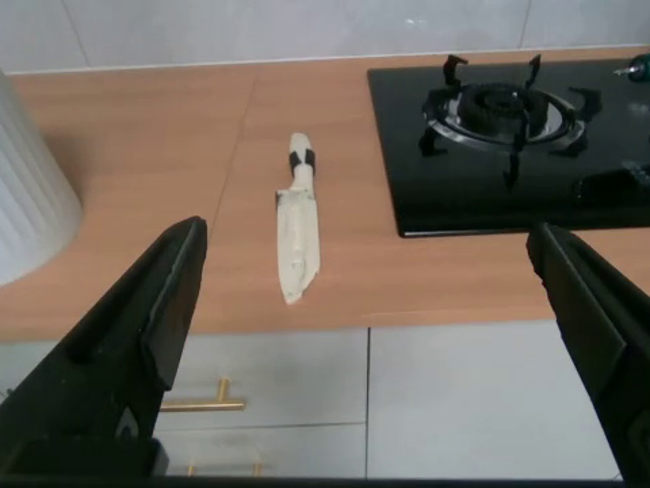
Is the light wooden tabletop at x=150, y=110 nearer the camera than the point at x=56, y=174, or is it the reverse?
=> The point at x=56, y=174 is closer to the camera.
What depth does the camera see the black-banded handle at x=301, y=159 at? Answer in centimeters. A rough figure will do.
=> The black-banded handle at x=301, y=159 sits about 51 cm away.
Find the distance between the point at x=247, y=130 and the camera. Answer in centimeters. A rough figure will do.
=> Close to 59 cm.
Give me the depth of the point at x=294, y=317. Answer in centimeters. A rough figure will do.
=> Its depth is about 38 cm.
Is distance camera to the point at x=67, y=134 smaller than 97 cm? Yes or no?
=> yes
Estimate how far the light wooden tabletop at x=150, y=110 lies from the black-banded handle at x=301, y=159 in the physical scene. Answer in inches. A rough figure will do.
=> Roughly 11 in in a straight line.
